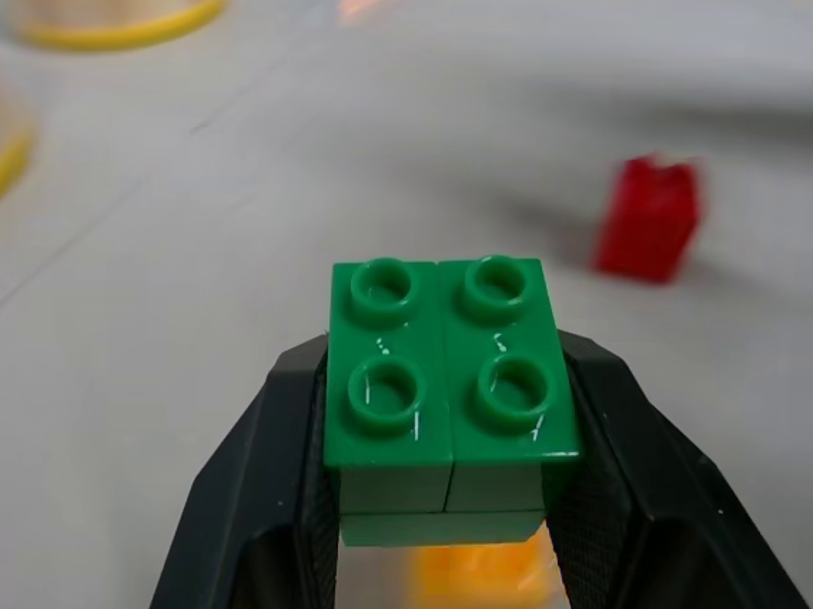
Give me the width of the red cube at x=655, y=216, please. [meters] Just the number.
0.031

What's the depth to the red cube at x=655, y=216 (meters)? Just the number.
0.209

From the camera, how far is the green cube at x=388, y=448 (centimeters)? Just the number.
6.8

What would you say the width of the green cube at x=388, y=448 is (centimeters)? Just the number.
1.5

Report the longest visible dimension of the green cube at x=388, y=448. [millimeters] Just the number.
36

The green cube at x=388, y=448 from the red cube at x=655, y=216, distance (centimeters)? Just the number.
18.2

